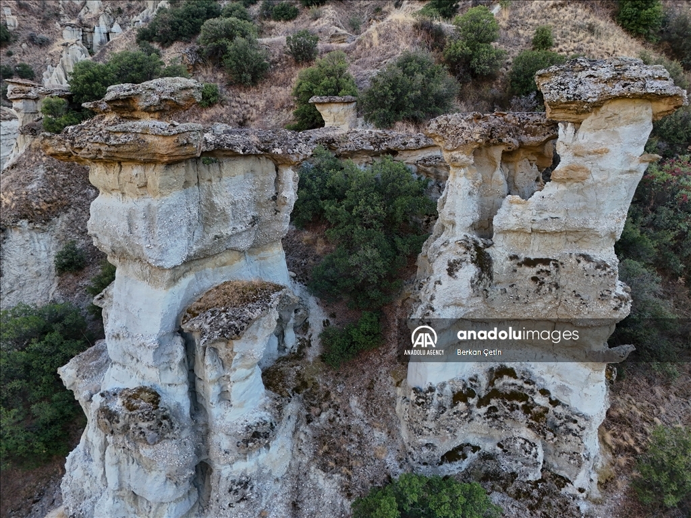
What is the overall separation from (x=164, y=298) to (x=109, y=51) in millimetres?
28449

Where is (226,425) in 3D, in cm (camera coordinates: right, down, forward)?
(-230, 321, 759)

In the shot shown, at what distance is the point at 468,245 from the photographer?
26.3 ft

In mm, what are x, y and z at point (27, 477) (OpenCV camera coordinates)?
(-9595, 6583, 11844)

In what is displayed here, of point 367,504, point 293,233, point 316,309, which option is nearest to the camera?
point 367,504

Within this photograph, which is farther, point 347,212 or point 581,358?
point 347,212

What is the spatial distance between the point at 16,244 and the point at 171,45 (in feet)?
57.2

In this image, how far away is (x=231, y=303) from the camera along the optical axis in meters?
7.59

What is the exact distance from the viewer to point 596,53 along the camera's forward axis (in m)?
18.8

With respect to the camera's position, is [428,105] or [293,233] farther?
[428,105]

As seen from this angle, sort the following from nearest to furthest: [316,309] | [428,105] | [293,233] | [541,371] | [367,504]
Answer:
[367,504] < [541,371] < [316,309] < [293,233] < [428,105]

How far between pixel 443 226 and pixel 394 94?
9.26m

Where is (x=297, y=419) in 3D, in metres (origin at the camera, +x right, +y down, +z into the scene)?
(-1.10, 3.67, 8.99)

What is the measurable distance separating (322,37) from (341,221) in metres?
19.4

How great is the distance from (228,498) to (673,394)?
11.9 meters

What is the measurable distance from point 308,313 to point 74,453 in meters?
6.27

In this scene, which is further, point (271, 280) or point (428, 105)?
point (428, 105)

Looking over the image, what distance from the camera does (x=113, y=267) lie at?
14.1m

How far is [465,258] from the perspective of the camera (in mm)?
7973

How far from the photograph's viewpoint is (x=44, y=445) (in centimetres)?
1150

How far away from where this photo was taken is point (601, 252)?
24.6ft

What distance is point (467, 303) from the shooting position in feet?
26.9

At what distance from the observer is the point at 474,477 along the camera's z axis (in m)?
8.50
